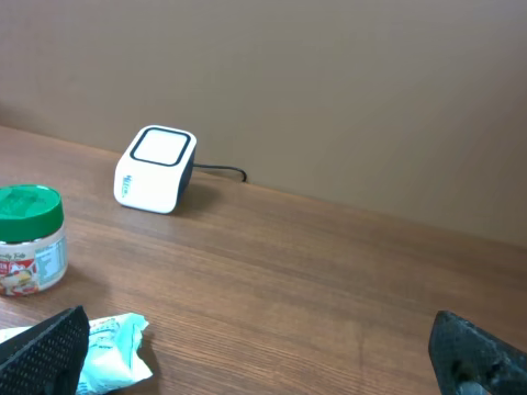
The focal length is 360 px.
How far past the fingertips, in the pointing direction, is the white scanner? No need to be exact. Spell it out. fifteen inches
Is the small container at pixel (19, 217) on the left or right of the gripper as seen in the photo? left
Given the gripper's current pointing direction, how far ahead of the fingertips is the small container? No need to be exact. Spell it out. seven inches
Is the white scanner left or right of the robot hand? left
